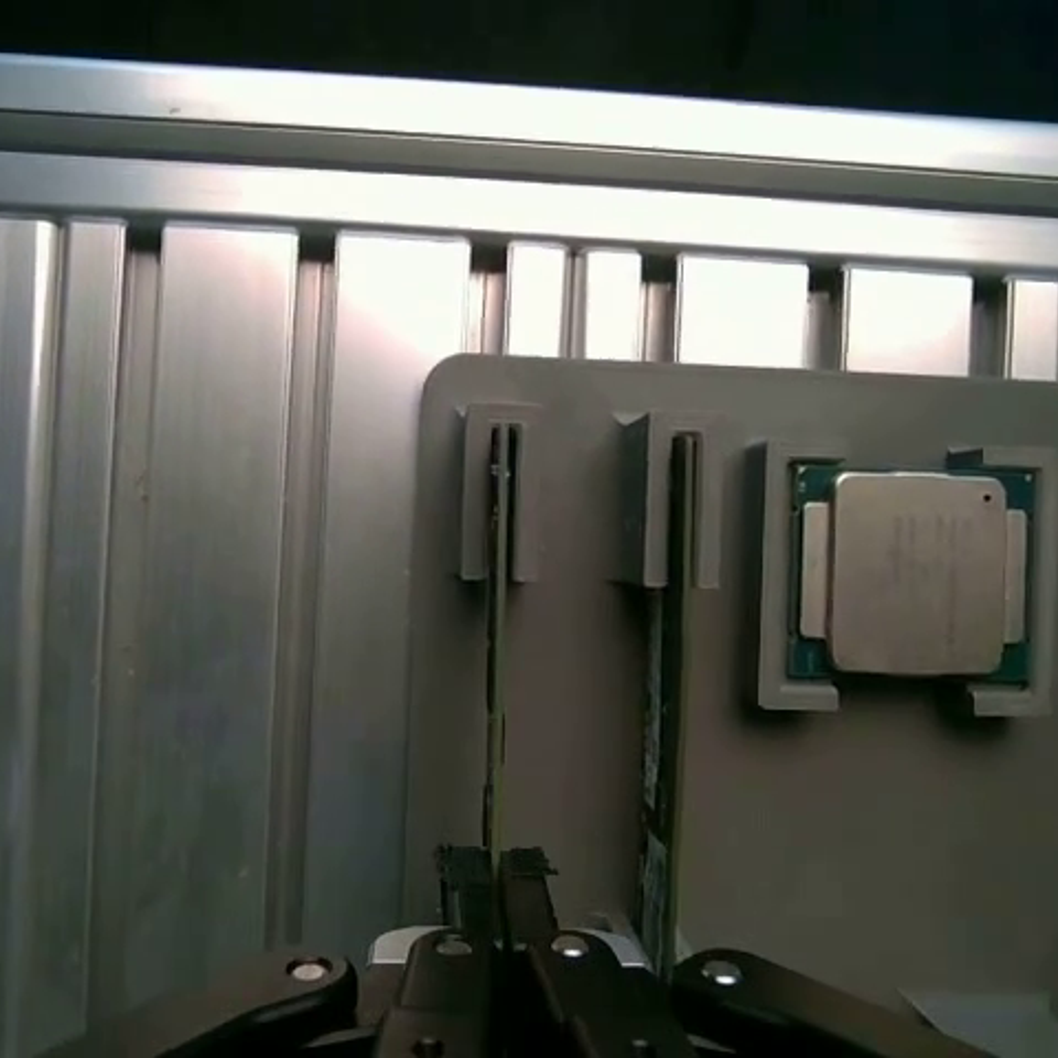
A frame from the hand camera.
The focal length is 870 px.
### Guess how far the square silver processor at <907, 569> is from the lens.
Roughly 18.6 cm

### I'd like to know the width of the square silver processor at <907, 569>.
Roughly 3.9 cm

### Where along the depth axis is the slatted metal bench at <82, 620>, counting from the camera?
Roughly 19.6 cm

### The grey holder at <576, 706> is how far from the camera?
Roughly 19.7 cm

